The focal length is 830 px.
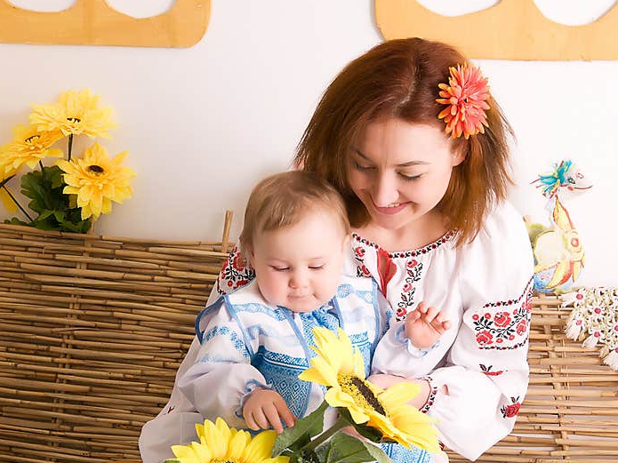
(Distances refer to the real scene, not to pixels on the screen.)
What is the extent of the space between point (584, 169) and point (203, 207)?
87 cm

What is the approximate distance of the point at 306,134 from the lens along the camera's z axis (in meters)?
1.31

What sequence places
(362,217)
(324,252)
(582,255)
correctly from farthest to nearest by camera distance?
1. (582,255)
2. (362,217)
3. (324,252)

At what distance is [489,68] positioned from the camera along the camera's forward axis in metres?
1.82

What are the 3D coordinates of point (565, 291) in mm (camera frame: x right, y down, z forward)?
(560, 132, 1795)

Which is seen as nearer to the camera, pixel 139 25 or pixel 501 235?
pixel 501 235

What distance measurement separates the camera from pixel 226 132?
190 centimetres

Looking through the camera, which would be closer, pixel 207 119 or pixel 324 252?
pixel 324 252

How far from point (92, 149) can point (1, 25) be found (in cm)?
37

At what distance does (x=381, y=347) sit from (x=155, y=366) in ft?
2.63

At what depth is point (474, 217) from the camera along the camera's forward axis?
132 cm

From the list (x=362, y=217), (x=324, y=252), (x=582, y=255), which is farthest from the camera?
(x=582, y=255)

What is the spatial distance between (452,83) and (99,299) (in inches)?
43.0

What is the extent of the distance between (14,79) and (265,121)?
0.60 meters

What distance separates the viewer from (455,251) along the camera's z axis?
1347 mm

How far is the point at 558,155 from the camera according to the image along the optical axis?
6.00 feet

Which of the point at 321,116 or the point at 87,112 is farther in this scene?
the point at 87,112

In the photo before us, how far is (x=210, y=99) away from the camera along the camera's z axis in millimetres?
1892

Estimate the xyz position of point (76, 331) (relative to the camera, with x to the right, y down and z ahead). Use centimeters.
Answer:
(-55, 23, 196)

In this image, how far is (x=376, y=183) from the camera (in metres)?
1.21

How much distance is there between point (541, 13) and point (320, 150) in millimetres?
797

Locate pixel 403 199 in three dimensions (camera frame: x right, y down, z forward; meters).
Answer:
(0.14, -0.05, 1.24)

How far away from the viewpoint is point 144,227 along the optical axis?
6.44 ft
